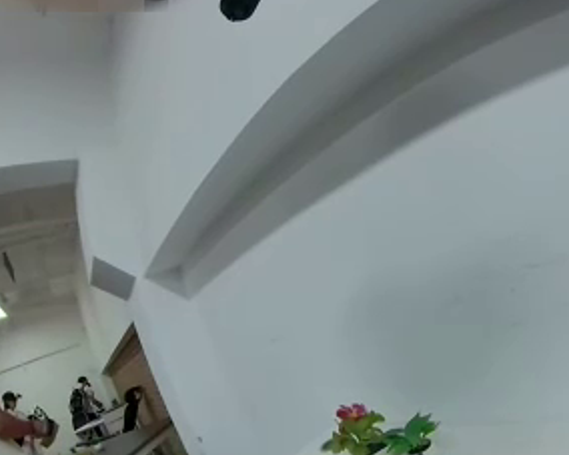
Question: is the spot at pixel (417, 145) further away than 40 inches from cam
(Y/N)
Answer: N

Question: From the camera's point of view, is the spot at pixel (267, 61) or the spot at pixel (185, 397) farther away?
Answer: the spot at pixel (185, 397)

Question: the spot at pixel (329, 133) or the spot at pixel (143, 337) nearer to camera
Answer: the spot at pixel (329, 133)

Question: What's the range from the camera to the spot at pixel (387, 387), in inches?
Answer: 23.1 inches

